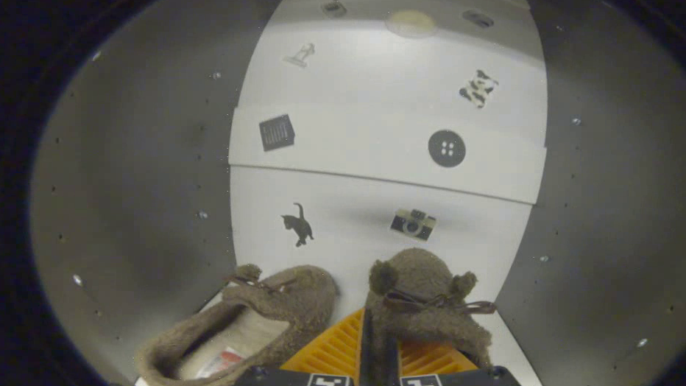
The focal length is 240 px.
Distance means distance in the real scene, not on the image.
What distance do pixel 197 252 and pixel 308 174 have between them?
0.146 metres

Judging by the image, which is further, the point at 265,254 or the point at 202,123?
the point at 265,254

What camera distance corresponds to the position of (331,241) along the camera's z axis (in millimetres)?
241

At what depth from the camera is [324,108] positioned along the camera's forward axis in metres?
0.217

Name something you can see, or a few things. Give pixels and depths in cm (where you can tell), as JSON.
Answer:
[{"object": "shoe cabinet", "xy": [134, 192]}, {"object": "brown fuzzy shoe", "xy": [425, 292]}, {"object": "side walls", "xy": [627, 207]}, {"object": "white shelf", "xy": [355, 159], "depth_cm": 22.1}]

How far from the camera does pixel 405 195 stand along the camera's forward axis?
0.720 ft

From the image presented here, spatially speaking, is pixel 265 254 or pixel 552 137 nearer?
pixel 552 137

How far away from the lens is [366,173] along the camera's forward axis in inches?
8.72

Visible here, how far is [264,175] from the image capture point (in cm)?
24.0

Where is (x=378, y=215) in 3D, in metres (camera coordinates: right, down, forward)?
(0.034, 0.025, 0.228)

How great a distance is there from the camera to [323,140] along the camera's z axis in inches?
8.77

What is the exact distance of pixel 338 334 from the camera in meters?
0.104

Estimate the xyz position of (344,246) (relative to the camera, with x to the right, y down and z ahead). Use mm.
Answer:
(1, 63, 240)

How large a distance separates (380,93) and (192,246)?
24.5 centimetres

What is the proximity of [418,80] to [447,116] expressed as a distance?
1.93 inches

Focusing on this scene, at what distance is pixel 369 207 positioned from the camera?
0.228 meters

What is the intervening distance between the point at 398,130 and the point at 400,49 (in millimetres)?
103
